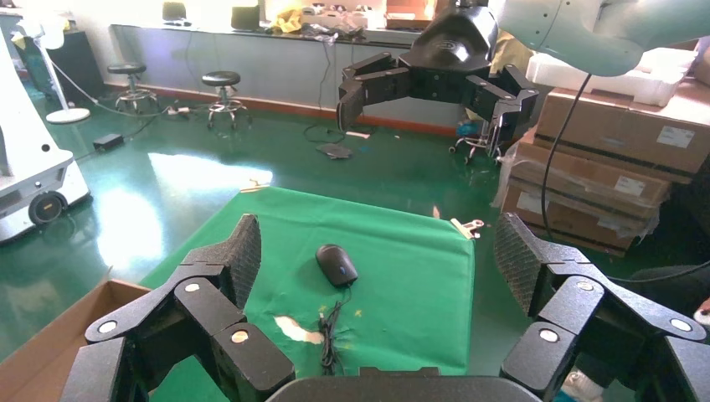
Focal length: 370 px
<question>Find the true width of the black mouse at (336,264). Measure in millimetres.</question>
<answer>59 millimetres</answer>
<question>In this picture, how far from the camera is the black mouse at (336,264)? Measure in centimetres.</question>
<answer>67.5 centimetres</answer>
